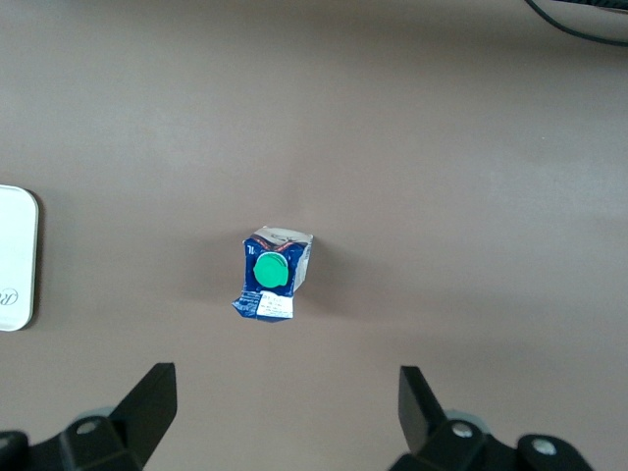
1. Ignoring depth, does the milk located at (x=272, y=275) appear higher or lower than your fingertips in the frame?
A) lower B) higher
B
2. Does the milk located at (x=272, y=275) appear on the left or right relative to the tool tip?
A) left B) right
A
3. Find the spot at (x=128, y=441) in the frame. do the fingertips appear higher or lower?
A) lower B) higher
B
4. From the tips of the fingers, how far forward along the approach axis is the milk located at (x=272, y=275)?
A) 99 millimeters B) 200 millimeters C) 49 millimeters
B
